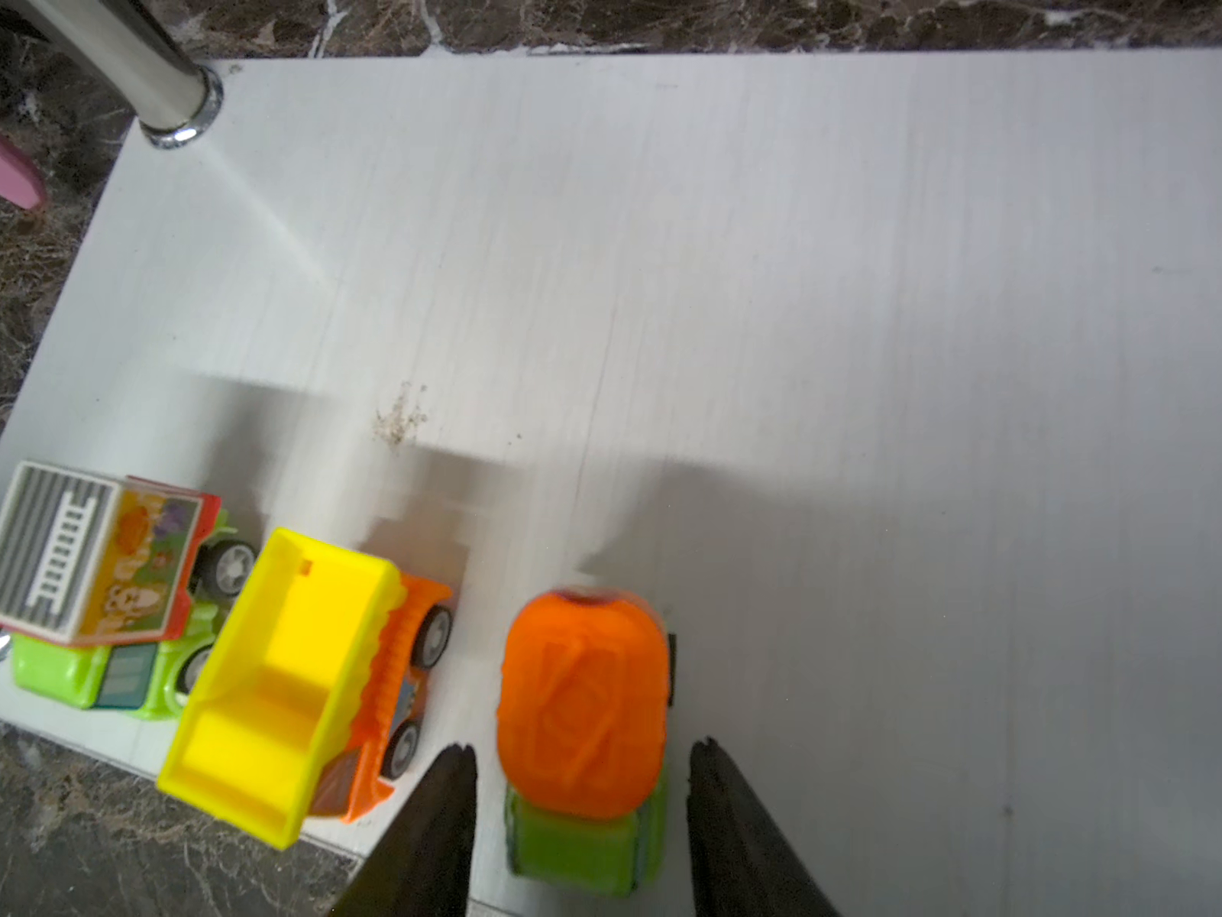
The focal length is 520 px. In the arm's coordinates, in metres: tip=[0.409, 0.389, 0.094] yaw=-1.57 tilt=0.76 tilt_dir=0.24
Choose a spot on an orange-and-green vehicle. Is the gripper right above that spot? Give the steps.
Orange-and-green vehicle: pixel (583, 698)
Where the gripper would land: (576, 764)
Error right in the picture ≈ 0.007 m
Error up in the picture ≈ 0.014 m
Picture right, in the arm's axes = (cos(yaw), sin(yaw)) = (cos(-1.57), sin(-1.57)) = (0.001, -1.000)
Picture up, in the arm's axes = (-sin(yaw), cos(yaw)) = (1.000, 0.001)
Move = error right * picture right + error up * picture up = 0.007 * (0.001, -1.000) + 0.014 * (1.000, 0.001) = (0.014, -0.007) m
Target = tip + move = (0.409, 0.389) + (0.014, -0.007) = (0.423, 0.382) m
Length of the move = sqrt(0.014^2 + (-0.007)^2) = 0.016 m
Lined up (within 0.02 m)? 0.016 < 0.02, so yes
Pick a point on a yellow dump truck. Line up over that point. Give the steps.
Yellow dump truck: pixel (292, 675)
Where the gripper would land: (576, 764)
Error right in the picture ≈ -0.048 m
Error up in the picture ≈ 0.015 m
Picture right, in the arm's axes = (cos(yaw), sin(yaw)) = (cos(-1.57), sin(-1.57)) = (0.001, -1.000)
Picture up, in the arm's axes = (-sin(yaw), cos(yaw)) = (1.000, 0.001)
Move = error right * picture right + error up * picture up = -0.048 * (0.001, -1.000) + 0.015 * (1.000, 0.001) = (0.015, 0.048) m
Target = tip + move = (0.409, 0.389) + (0.015, 0.048) = (0.424, 0.437) m
Length of the move = sqrt(0.015^2 + 0.048^2) = 0.050 m
Lined up already (within 0.02 m)? 0.050 >= 0.02, so no
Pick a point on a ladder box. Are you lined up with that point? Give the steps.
Ladder box: pixel (87, 571)
Where the gripper would land: (576, 764)
Error right in the picture ≈ -0.087 m
Error up in the picture ≈ 0.031 m
Picture right, in the arm's axes = (cos(yaw), sin(yaw)) = (cos(-1.57), sin(-1.57)) = (0.001, -1.000)
Picture up, in the arm's axes = (-sin(yaw), cos(yaw)) = (1.000, 0.001)
Move = error right * picture right + error up * picture up = -0.087 * (0.001, -1.000) + 0.031 * (1.000, 0.001) = (0.031, 0.087) m
Target = tip + move = (0.409, 0.389) + (0.031, 0.087) = (0.440, 0.476) m
Length of the move = sqrt(0.031^2 + 0.087^2) = 0.092 m
Lined up (within 0.02 m)? 0.092 >= 0.02, so no
